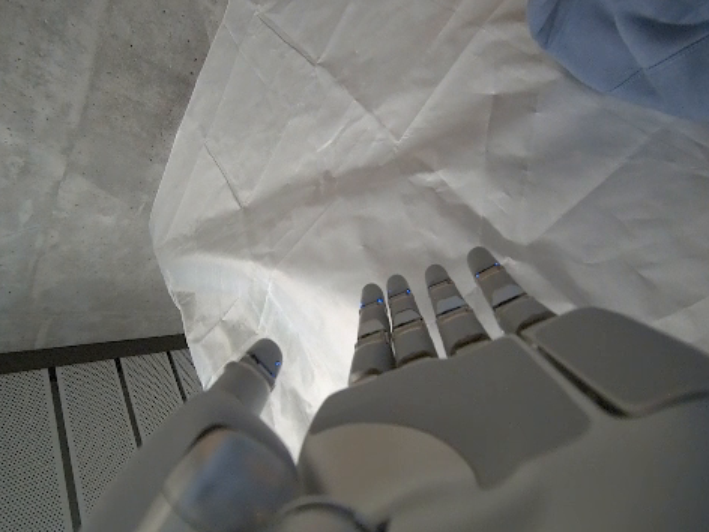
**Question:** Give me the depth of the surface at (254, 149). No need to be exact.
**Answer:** Approximately 72 cm

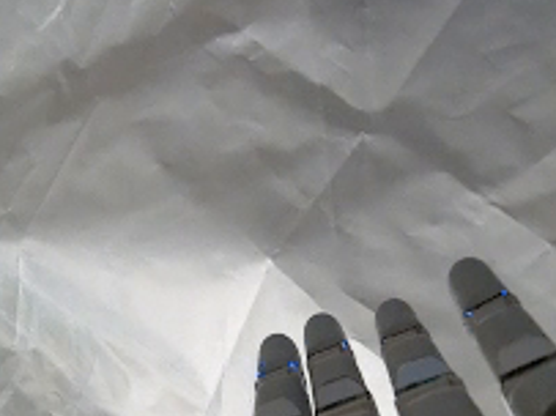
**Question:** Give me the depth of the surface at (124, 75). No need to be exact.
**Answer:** Approximately 60 cm

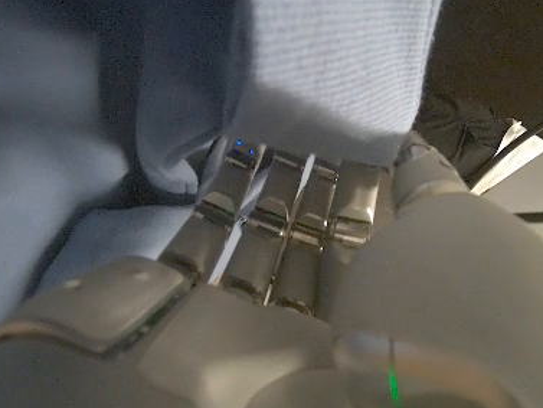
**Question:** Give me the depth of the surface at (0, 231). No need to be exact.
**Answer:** Approximately 18 cm

